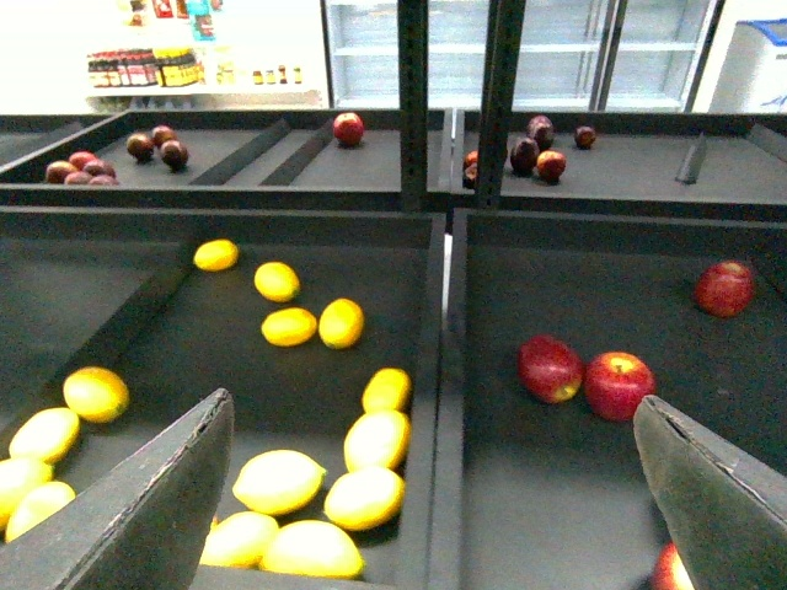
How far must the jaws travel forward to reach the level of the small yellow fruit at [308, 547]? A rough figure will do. 19 centimeters.
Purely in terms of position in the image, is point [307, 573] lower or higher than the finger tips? Lower.
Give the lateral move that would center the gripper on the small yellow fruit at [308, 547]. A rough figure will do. Left 9 centimeters.
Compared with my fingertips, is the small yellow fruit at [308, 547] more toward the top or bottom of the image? Bottom.
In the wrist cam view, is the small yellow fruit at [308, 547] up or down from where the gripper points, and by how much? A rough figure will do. Down 34 centimeters.
